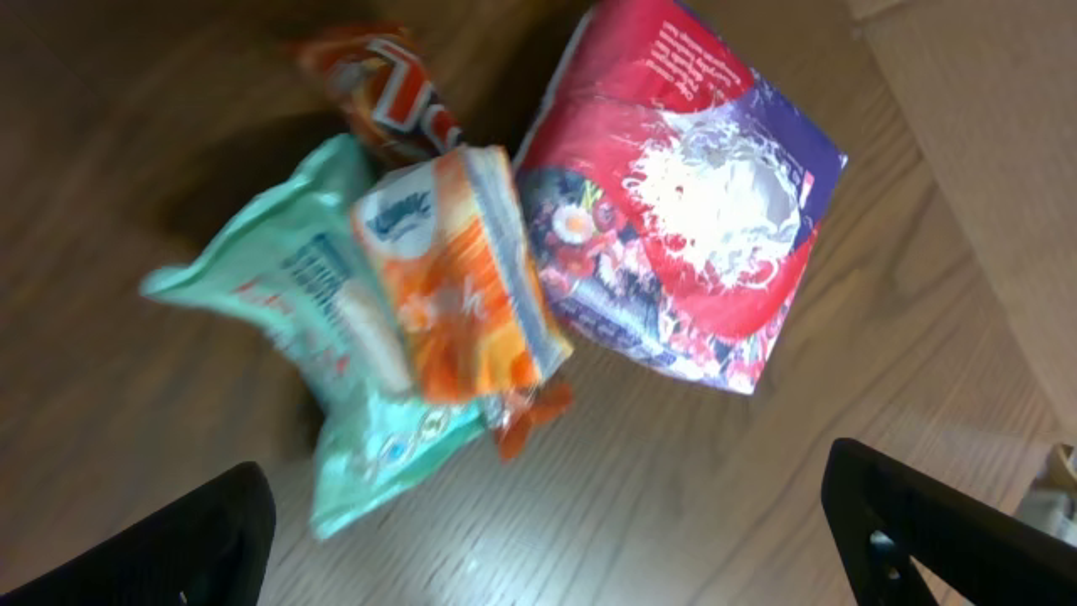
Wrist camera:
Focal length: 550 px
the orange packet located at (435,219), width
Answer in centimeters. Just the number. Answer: 4.6
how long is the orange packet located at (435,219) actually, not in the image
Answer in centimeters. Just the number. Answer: 7.1
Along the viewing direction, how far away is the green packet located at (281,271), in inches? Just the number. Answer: 6.7
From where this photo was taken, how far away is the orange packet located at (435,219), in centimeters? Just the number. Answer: 16.0
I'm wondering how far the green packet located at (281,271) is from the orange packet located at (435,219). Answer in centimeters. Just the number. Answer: 5.3
